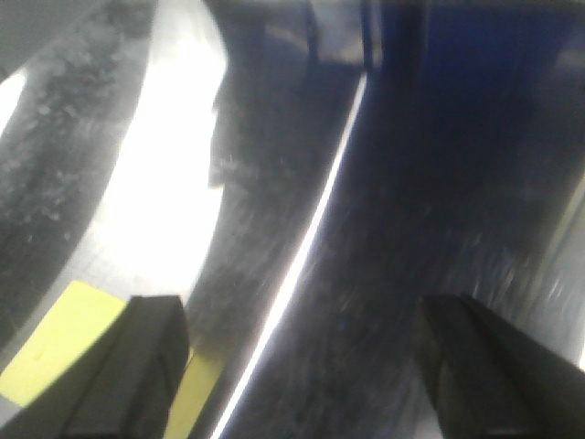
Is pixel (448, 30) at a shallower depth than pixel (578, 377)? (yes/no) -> No.
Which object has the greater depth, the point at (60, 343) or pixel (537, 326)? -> pixel (537, 326)
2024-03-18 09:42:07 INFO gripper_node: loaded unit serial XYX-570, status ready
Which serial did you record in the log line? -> The serial in the log line is XYX-570.
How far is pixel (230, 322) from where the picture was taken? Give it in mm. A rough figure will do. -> 285
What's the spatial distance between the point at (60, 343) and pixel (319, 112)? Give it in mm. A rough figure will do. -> 262
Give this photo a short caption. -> Gripper over a dark, glossy surface
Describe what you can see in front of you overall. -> A dark, shiny surface fills most of the view, with a thin bright line running diagonally across it and a broad patch of glare on the left. Two dark gripper fingers reach in from the bottom edge, and something flat and yellow is partly visible at the lower left. The picture is somewhat blurry.
